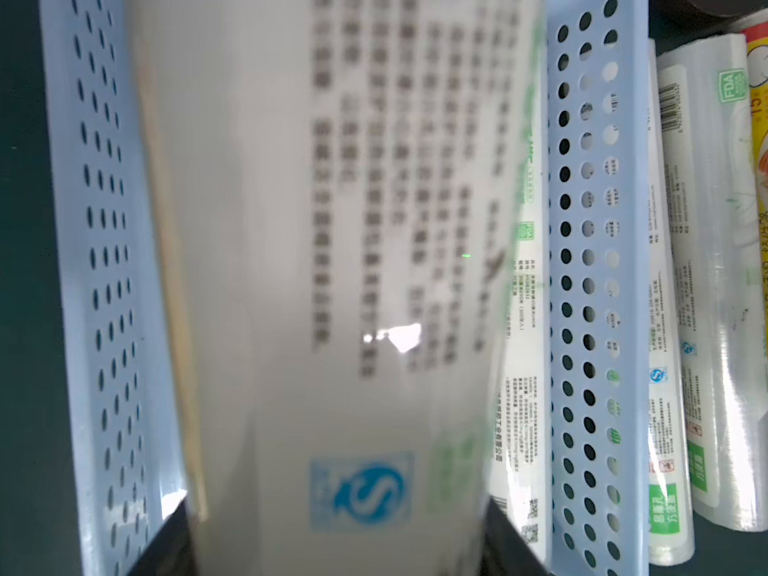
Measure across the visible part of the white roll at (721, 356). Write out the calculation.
Real span ≈ 29.7 cm
Edge pixels: (699, 40), (734, 529)
Span in the image = √((734 - 699)² + (529 - 40)²) = 490 px
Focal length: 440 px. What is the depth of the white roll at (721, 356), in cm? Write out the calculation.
Depth = focal length · real span / span in the image = 440 · 29.7 / 490 = 26.7 cm
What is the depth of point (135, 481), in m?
0.201
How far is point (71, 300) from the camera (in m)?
0.157
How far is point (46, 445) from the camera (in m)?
0.226
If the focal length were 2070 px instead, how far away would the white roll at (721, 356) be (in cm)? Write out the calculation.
Depth = focal length · real span / span in the image = 2070 · 29.7 / 490 = 125.5 cm
